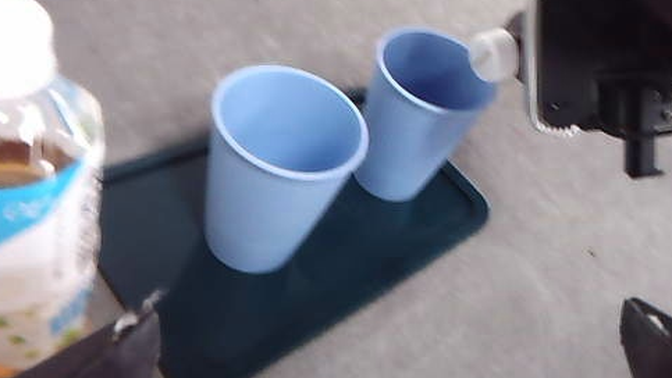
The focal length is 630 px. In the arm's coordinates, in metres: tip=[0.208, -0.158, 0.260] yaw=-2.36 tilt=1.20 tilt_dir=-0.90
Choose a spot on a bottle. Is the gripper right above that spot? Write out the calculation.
Bottle: pixel (17, 127)
Where the gripper would land: below the image
Error right in the image ~ -0.104 m
Error up in the image ~ 0.076 m
Image right, in the arm's axes = (cos(yaw), sin(yaw)) = (cos(-2.36), sin(-2.36)) = (-0.710, -0.704)
Image up, in the arm's axes = (-sin(yaw), cos(yaw)) = (0.704, -0.710)
Move = error right * image right + error up * image up = -0.104 * (-0.710, -0.704) + 0.076 * (0.704, -0.710) = (0.127, 0.019) m
Target = tip + move = (0.208, -0.158) + (0.127, 0.019) = (0.335, -0.139) m
Length of the move = sqrt(0.127**2 + 0.019**2) = 0.128 m
Lined up (within 0.02 m)? 0.128 >= 0.02, so no
